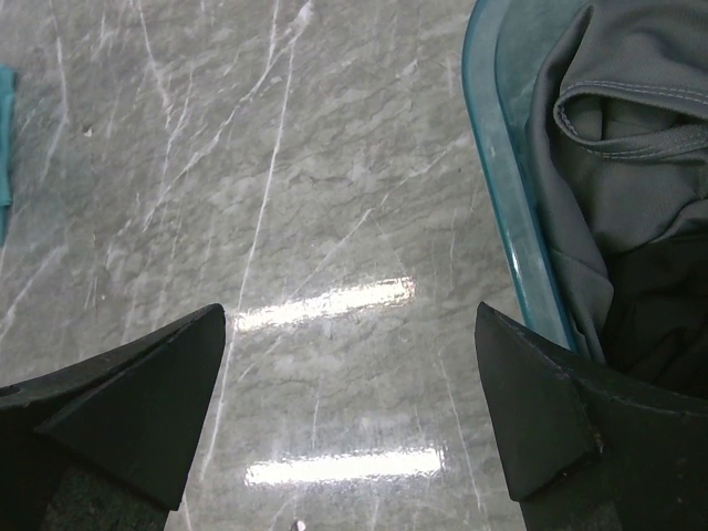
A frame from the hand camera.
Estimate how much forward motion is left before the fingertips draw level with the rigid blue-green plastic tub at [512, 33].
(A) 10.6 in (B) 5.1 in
B
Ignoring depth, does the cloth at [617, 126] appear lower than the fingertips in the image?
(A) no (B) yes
A
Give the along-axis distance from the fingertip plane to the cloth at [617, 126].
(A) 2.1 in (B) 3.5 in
B
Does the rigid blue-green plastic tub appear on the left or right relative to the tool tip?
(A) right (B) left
A
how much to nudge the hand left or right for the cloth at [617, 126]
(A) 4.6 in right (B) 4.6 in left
A
